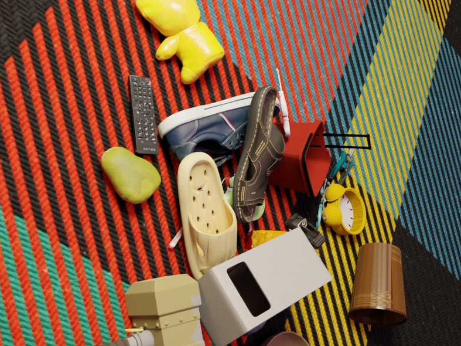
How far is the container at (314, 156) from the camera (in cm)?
111.9
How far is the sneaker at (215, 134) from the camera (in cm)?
106.8
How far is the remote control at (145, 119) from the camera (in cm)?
99.0
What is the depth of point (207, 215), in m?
0.94
